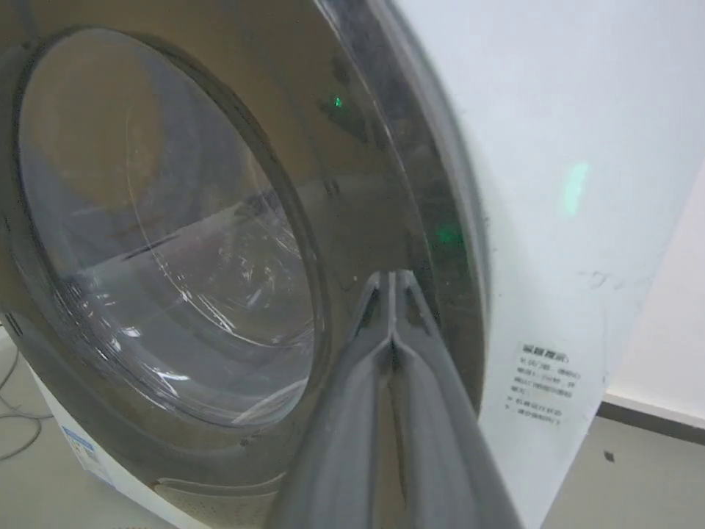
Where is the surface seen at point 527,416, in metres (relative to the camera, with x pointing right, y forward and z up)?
(0.096, 0.189, -0.084)

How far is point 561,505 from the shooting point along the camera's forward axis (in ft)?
1.85

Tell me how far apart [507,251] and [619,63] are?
0.08 meters

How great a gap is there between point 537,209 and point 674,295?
659 mm

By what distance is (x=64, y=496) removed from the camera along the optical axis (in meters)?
0.58

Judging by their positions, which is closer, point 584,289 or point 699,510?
point 584,289

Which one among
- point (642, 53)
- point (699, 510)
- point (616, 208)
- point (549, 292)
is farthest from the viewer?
point (699, 510)

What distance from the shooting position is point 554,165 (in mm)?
136

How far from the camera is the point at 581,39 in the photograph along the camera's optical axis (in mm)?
117

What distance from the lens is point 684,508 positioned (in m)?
0.54

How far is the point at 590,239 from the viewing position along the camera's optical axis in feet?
0.46

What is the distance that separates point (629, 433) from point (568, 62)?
85.6 centimetres

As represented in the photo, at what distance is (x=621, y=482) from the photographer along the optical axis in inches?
23.24

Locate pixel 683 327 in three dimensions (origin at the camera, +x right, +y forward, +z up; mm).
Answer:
(602, 591, -115)

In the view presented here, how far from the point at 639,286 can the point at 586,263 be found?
0.078ft

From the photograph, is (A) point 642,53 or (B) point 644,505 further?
(B) point 644,505

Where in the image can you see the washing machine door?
[167, 221]

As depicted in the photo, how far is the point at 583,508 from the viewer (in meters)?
0.56
